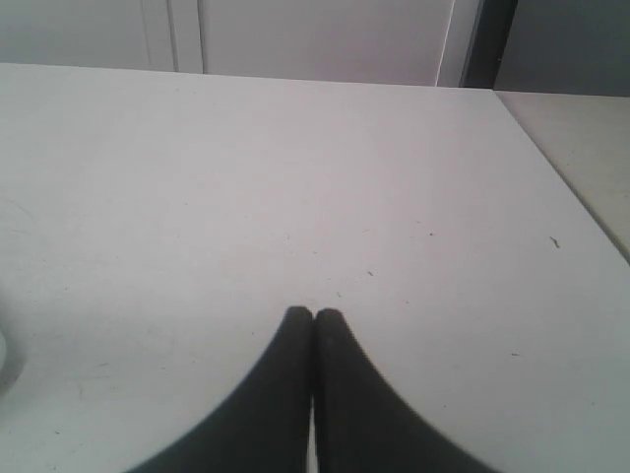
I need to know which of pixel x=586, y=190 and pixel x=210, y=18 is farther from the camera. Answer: Pixel x=210, y=18.
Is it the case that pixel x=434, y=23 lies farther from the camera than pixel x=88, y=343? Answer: Yes.
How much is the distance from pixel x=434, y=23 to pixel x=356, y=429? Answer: 1166 mm.
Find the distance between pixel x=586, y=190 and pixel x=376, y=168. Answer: 215 mm.
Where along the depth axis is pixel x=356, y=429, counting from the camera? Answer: 69 mm.
